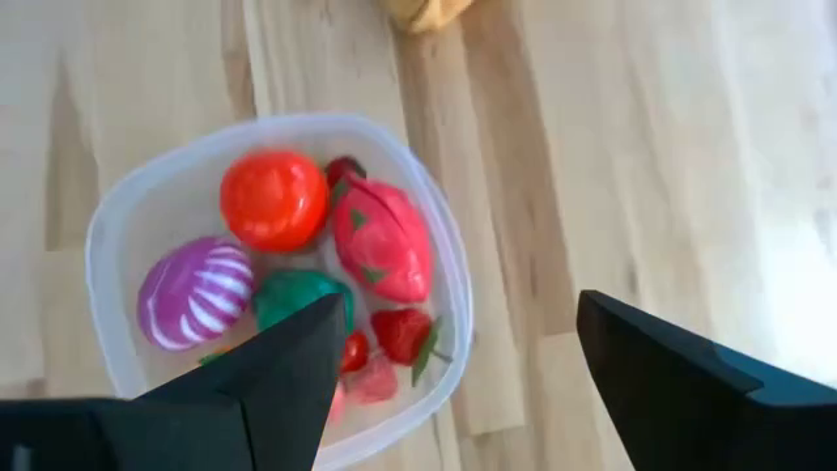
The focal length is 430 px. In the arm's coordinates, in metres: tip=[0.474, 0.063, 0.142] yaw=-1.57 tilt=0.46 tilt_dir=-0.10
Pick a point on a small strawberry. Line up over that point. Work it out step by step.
Small strawberry: at (406, 327)
Going straight down, the gripper lands at: (432, 293)
Error right in the picture ≈ -0.015 m
Error up in the picture ≈ -0.016 m
Picture right, in the arm's axes = (cos(yaw), sin(yaw)) = (cos(-1.57), sin(-1.57)) = (0.001, -1.000)
Picture up, in the arm's axes = (-sin(yaw), cos(yaw)) = (1.000, 0.001)
Move = error right × picture right + error up × picture up = -0.015 × (0.001, -1.000) + (-0.016) × (1.000, 0.001) = (-0.016, 0.015) m
Goal = tip + move = (0.474, 0.063) + (-0.016, 0.015) = (0.458, 0.078) m
Length of the move = √((-0.016)² + 0.015²) = 0.022 m
Lined up before the move (within 0.02 m)? 0.022 ≥ 0.02, so no
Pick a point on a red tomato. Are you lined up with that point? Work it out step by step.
Red tomato: at (275, 189)
Going straight down, the gripper lands at: (432, 293)
Error right in the picture ≈ -0.076 m
Error up in the picture ≈ 0.049 m
Picture right, in the arm's axes = (cos(yaw), sin(yaw)) = (cos(-1.57), sin(-1.57)) = (0.001, -1.000)
Picture up, in the arm's axes = (-sin(yaw), cos(yaw)) = (1.000, 0.001)
Move = error right × picture right + error up × picture up = -0.076 × (0.001, -1.000) + 0.049 × (1.000, 0.001) = (0.049, 0.076) m
Goal = tip + move = (0.474, 0.063) + (0.049, 0.076) = (0.523, 0.139) m
Length of the move = √(0.049² + 0.076²) = 0.090 m
Lined up (within 0.02 m)? 0.090 ≥ 0.02, so no
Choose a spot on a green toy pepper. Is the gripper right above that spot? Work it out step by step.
Green toy pepper: at (292, 288)
Going straight down, the gripper lands at: (432, 293)
Error right in the picture ≈ -0.069 m
Error up in the picture ≈ 0.003 m
Picture right, in the arm's axes = (cos(yaw), sin(yaw)) = (cos(-1.57), sin(-1.57)) = (0.001, -1.000)
Picture up, in the arm's axes = (-sin(yaw), cos(yaw)) = (1.000, 0.001)
Move = error right × picture right + error up × picture up = -0.069 × (0.001, -1.000) + 0.003 × (1.000, 0.001) = (0.003, 0.069) m
Goal = tip + move = (0.474, 0.063) + (0.003, 0.069) = (0.477, 0.132) m
Length of the move = √(0.003² + 0.069²) = 0.069 m
Lined up (within 0.02 m)? 0.069 ≥ 0.02, so no
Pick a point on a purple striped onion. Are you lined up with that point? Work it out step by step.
Purple striped onion: at (196, 289)
Going straight down, the gripper lands at: (432, 293)
Error right in the picture ≈ -0.109 m
Error up in the picture ≈ 0.002 m
Picture right, in the arm's axes = (cos(yaw), sin(yaw)) = (cos(-1.57), sin(-1.57)) = (0.001, -1.000)
Picture up, in the arm's axes = (-sin(yaw), cos(yaw)) = (1.000, 0.001)
Move = error right × picture right + error up × picture up = -0.109 × (0.001, -1.000) + 0.002 × (1.000, 0.001) = (0.002, 0.109) m
Goal = tip + move = (0.474, 0.063) + (0.002, 0.109) = (0.476, 0.172) m
Length of the move = √(0.002² + 0.109²) = 0.109 m
Lined up (within 0.02 m)? 0.109 ≥ 0.02, so no
